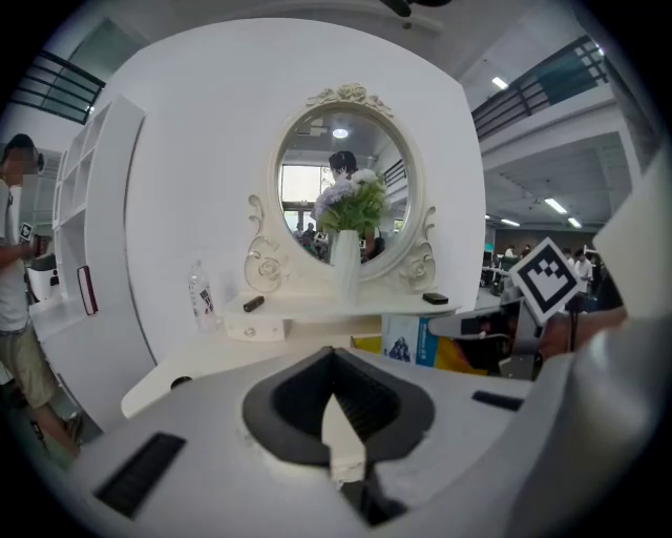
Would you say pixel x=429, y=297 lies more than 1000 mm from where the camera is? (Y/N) N.
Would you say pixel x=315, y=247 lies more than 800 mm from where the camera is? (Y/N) N.
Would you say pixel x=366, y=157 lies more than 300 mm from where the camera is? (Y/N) Y.
